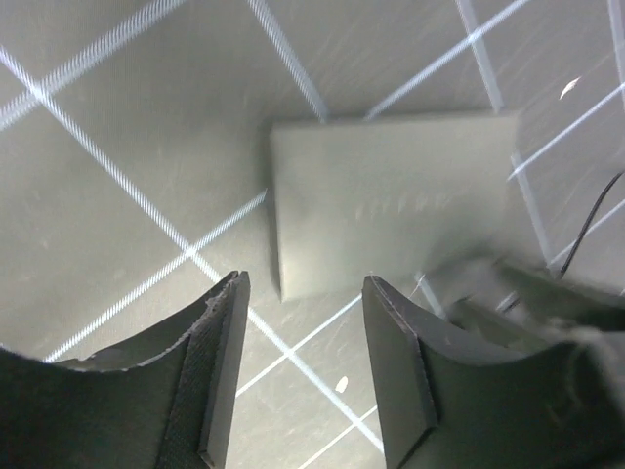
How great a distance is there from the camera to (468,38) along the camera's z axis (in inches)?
9.23

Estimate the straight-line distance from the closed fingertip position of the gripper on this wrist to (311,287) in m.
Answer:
0.080

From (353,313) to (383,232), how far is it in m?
0.075

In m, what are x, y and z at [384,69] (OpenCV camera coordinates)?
(0.041, -0.097, 0.223)

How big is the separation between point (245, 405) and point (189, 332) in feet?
0.692

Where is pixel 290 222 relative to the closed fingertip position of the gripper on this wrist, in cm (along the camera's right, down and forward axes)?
(-0.9, -2.6, 5.9)

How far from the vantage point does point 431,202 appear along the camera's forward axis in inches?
9.30

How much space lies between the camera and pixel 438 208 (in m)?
0.240

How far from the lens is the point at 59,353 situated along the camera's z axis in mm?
215

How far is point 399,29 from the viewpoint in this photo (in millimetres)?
218

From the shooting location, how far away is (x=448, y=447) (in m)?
0.070

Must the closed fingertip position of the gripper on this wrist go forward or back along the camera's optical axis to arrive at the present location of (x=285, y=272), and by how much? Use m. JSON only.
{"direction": "forward", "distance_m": 0.069}

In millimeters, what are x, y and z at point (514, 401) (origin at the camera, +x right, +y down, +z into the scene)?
(26, 22, 50)

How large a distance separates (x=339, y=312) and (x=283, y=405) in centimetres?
8.4

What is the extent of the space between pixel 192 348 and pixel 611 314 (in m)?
0.249

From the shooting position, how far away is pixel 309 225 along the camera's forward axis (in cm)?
21.3

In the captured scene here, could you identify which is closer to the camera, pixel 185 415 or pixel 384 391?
pixel 185 415

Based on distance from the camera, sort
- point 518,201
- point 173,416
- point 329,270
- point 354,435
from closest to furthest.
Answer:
point 173,416
point 329,270
point 518,201
point 354,435

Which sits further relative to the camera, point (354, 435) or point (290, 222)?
point (354, 435)

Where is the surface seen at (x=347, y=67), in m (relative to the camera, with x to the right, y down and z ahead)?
(0.019, -0.095, 0.215)

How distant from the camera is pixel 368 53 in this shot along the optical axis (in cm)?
21.7

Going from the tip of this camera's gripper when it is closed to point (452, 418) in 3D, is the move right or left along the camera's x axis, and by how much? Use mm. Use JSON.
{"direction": "right", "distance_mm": 26}

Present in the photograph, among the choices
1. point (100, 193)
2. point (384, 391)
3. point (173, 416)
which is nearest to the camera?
point (173, 416)

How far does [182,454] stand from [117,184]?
15.8 cm

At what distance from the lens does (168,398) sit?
0.068 meters

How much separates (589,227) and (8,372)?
40.6 centimetres

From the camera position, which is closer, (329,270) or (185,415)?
(185,415)
